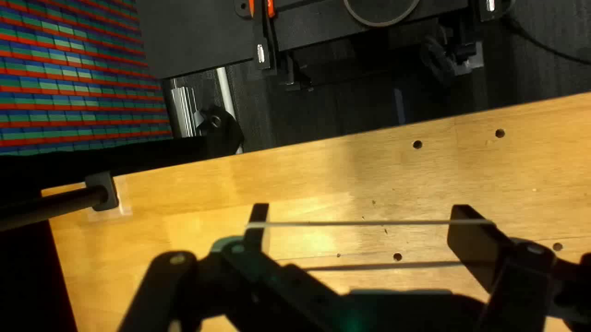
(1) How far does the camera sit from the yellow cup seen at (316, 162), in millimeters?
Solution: No yellow cup visible
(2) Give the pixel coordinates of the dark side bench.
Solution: (194, 37)
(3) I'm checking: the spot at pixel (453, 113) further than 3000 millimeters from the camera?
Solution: Nope
